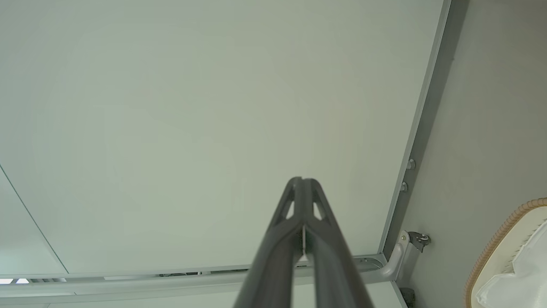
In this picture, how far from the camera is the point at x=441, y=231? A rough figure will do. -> 28 in
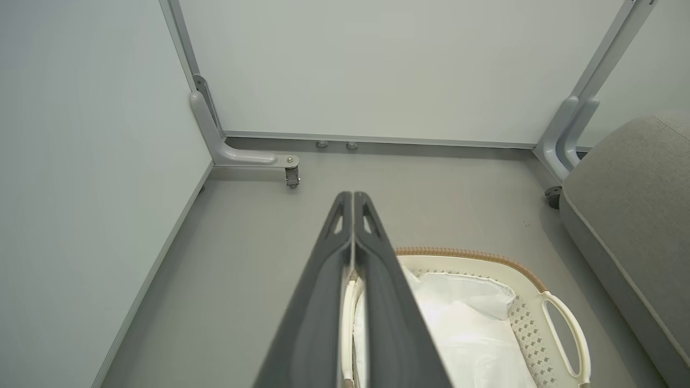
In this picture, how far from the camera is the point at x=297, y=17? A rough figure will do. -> 22 in
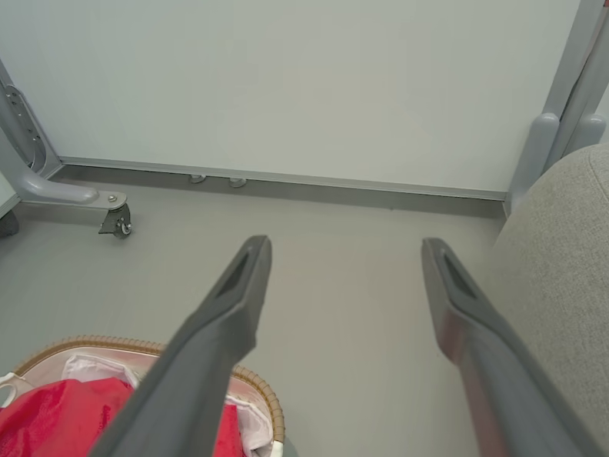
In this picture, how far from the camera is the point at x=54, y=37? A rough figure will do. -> 26 in
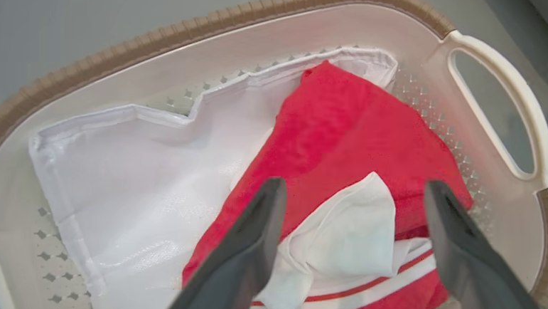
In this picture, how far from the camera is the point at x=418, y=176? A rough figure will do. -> 8 in
